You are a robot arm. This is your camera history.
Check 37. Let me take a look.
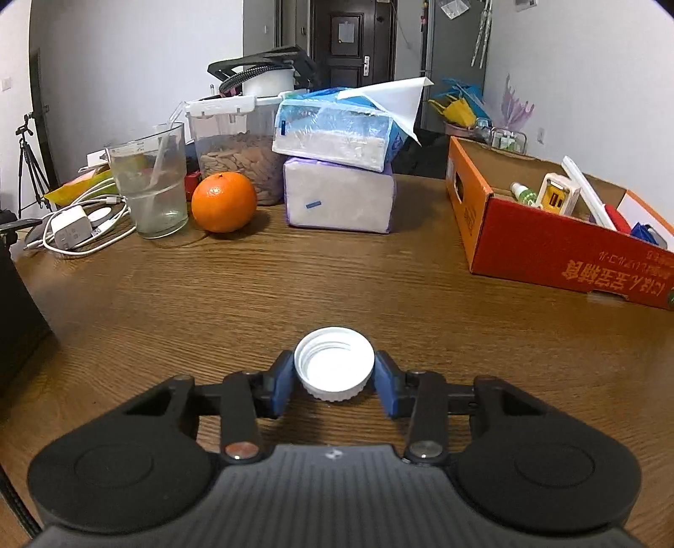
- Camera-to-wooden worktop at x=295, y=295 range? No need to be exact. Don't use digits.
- twenty-two centimetres
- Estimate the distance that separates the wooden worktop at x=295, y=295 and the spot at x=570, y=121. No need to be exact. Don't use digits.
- one hundred sixty-two centimetres
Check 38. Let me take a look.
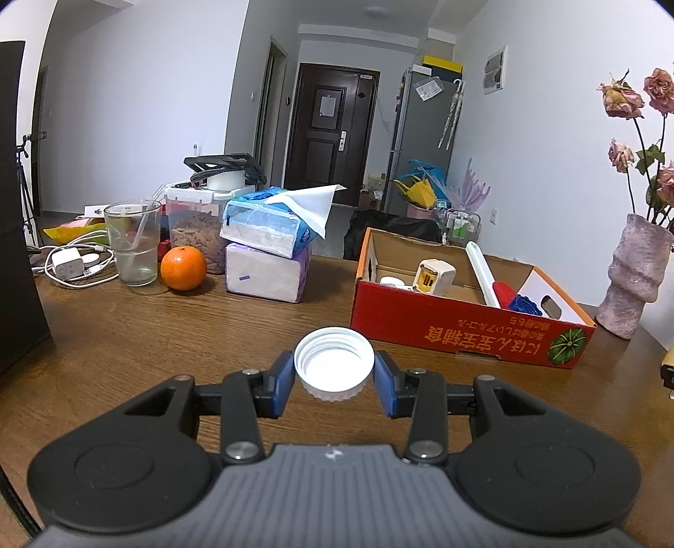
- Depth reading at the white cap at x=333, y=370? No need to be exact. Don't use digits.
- fourteen centimetres
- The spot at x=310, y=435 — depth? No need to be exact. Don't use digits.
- twenty-two centimetres
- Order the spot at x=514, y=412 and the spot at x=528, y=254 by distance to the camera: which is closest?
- the spot at x=514, y=412
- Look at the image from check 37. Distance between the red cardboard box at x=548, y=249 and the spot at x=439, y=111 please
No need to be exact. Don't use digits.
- two hundred fifty-three centimetres
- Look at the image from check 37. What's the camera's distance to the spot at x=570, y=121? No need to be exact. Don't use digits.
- one hundred six centimetres
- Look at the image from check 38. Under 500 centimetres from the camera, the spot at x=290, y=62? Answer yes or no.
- yes
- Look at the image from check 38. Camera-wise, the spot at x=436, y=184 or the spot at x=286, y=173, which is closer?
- the spot at x=436, y=184
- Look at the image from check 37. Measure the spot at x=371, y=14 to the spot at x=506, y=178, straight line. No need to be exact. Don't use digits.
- four hundred thirty-nine centimetres
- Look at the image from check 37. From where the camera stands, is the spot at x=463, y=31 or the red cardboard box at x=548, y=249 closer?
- the red cardboard box at x=548, y=249
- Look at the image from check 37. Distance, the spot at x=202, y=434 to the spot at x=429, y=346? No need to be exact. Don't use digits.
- fourteen centimetres
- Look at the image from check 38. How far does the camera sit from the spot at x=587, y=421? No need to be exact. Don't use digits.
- twenty-four centimetres
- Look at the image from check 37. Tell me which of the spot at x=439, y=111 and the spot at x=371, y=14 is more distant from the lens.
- the spot at x=371, y=14
